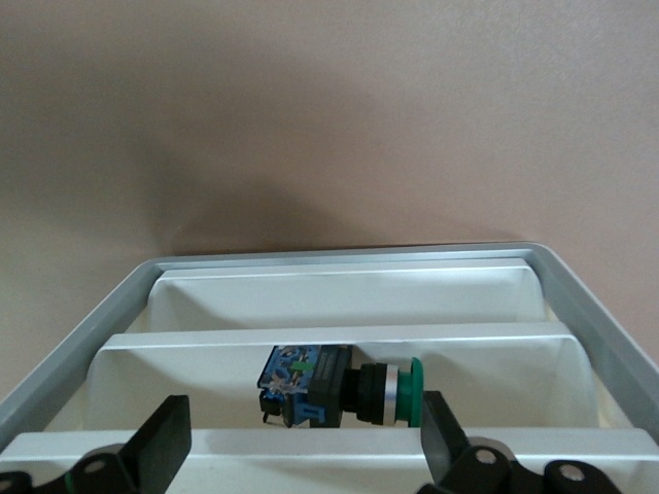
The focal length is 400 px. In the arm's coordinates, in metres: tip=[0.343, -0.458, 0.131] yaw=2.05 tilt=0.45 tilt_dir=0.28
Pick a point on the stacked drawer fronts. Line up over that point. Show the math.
Stacked drawer fronts: pixel (340, 300)
Where the gripper would land: (307, 402)
Offset right in the picture ≈ 0.006 m
Offset up in the picture ≈ -0.028 m, ignoring height (the point only appears above the landing spot because of the viewpoint)
Picture right, in the arm's axes = (cos(yaw), sin(yaw)) = (cos(2.05), sin(2.05)) = (-0.461, 0.887)
Picture up, in the arm's axes = (-sin(yaw), cos(yaw)) = (-0.887, -0.461)
Move = offset right × picture right + offset up × picture up = 0.006 × (-0.461, 0.887) + (-0.028) × (-0.887, -0.461) = (0.022, 0.018) m
Goal = tip + move = (0.343, -0.458) + (0.022, 0.018) = (0.365, -0.440) m
Length of the move = √(0.022² + 0.018²) = 0.028 m
Lined up already (within 0.02 m)? 0.028 ≥ 0.02, so no
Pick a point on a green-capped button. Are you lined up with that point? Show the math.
Green-capped button: pixel (340, 385)
Where the gripper would land: (307, 402)
Offset right in the picture ≈ 0.012 m
Offset up in the picture ≈ -0.012 m, ignoring height (the point only appears above the landing spot because of the viewpoint)
Picture right, in the arm's axes = (cos(yaw), sin(yaw)) = (cos(2.05), sin(2.05)) = (-0.461, 0.887)
Picture up, in the arm's axes = (-sin(yaw), cos(yaw)) = (-0.887, -0.461)
Move = offset right × picture right + offset up × picture up = 0.012 × (-0.461, 0.887) + (-0.012) × (-0.887, -0.461) = (0.005, 0.016) m
Goal = tip + move = (0.343, -0.458) + (0.005, 0.016) = (0.348, -0.442) m
Length of the move = √(0.005² + 0.016²) = 0.017 m
Lined up (within 0.02 m)? 0.017 < 0.02, so yes
